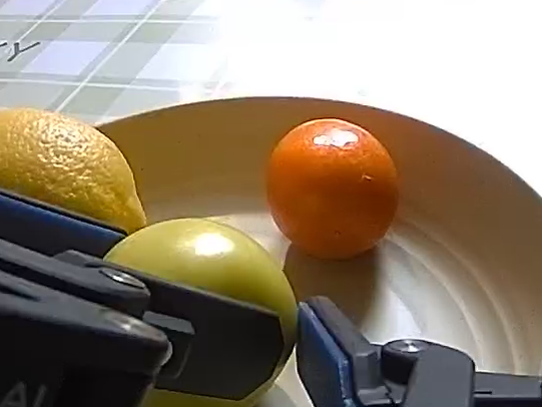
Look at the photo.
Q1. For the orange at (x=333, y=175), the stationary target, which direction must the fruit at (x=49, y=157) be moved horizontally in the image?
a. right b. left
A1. a.

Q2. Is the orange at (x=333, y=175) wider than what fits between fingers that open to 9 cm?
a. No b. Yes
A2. a.

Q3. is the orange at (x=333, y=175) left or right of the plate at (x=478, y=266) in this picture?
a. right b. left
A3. b.

